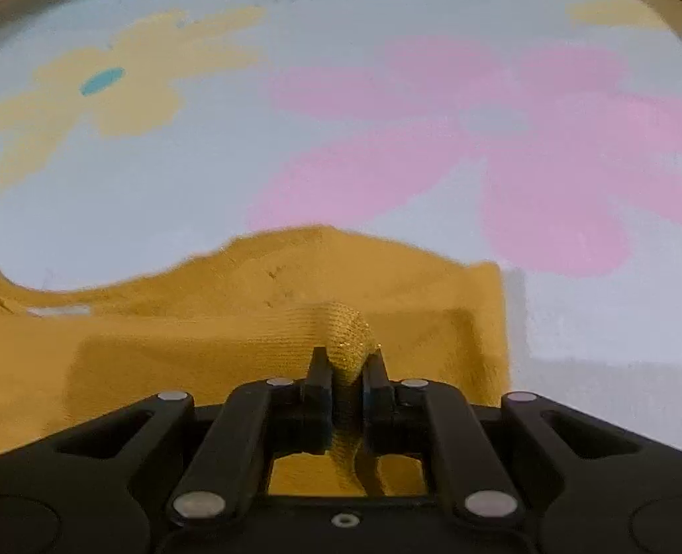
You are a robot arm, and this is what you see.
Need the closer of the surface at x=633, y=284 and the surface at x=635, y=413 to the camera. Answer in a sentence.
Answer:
Of the surface at x=633, y=284 and the surface at x=635, y=413, the camera is closer to the surface at x=635, y=413.
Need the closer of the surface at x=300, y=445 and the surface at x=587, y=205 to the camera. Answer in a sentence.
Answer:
Of the surface at x=300, y=445 and the surface at x=587, y=205, the camera is closer to the surface at x=300, y=445.
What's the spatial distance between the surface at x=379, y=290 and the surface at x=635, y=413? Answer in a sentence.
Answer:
The distance of the surface at x=379, y=290 from the surface at x=635, y=413 is about 4.3 in.
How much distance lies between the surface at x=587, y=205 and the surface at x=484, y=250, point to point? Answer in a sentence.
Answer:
Going straight from the surface at x=587, y=205 to the surface at x=484, y=250 covers 2.3 in.
